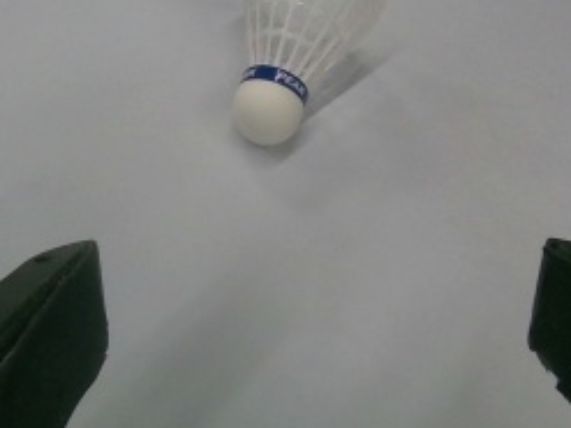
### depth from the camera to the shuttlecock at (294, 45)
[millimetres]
I'd say 185 millimetres.

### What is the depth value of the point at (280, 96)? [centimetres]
Roughly 17.7 centimetres.

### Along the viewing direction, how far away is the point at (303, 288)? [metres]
It's roughly 0.166 metres from the lens.

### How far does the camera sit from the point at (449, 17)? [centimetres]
26.7 centimetres.

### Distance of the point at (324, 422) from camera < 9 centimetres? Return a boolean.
false

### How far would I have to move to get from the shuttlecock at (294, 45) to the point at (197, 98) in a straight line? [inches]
About 1.7 inches.

